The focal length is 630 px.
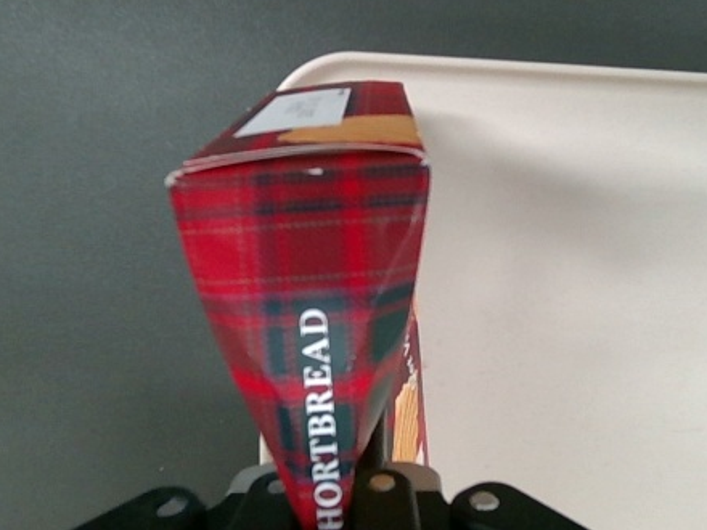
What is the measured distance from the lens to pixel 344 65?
0.771 feet

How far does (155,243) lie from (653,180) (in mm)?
208

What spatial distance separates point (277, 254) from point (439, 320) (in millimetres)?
179

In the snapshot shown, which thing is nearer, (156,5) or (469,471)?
(156,5)

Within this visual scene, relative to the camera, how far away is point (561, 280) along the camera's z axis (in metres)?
0.263

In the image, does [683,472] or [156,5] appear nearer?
[156,5]

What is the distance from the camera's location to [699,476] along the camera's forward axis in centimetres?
29.0

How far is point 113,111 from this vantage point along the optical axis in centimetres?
24.4

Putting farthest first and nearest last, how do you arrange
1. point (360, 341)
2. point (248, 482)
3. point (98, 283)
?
1. point (98, 283)
2. point (248, 482)
3. point (360, 341)

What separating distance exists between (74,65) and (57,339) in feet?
0.372

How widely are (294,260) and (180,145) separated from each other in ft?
0.552

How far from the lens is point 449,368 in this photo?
0.273 meters

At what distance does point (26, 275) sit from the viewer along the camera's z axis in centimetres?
26.2

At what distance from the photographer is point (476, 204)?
254mm

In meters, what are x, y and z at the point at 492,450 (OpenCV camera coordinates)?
(0.063, 0.084, 0.284)

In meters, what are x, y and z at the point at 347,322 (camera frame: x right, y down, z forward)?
(-0.001, 0.009, 0.100)

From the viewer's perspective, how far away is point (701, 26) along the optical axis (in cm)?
23.6

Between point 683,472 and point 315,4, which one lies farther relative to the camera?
point 683,472

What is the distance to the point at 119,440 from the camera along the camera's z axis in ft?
0.931

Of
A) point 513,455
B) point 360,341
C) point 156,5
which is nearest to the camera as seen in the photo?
point 360,341

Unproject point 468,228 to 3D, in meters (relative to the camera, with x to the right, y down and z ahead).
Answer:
(0.048, -0.015, 0.256)

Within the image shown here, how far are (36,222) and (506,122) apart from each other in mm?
193

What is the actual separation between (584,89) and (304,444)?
197 millimetres
